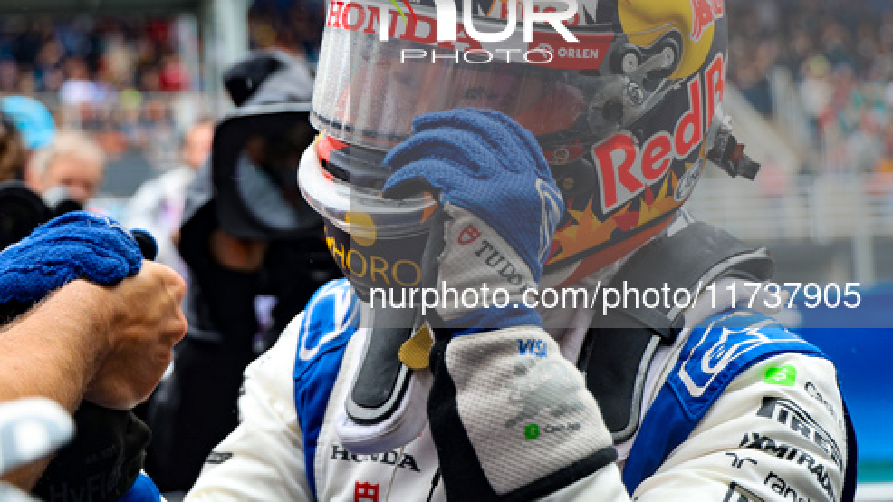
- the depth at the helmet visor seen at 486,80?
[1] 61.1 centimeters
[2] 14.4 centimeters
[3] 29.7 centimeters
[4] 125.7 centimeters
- 4
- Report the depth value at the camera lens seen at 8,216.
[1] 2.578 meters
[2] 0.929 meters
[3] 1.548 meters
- 3
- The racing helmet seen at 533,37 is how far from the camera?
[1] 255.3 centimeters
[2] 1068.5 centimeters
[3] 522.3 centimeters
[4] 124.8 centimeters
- 4
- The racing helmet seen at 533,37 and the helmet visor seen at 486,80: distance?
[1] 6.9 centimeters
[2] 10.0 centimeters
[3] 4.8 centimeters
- 3
